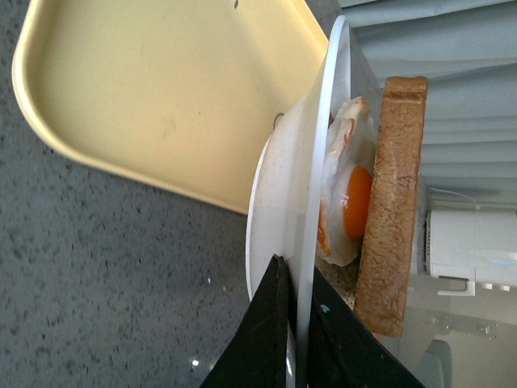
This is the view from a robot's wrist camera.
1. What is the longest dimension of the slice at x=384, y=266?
Roughly 3.8 inches.
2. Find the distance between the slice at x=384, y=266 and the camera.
Its depth is about 4.4 inches.
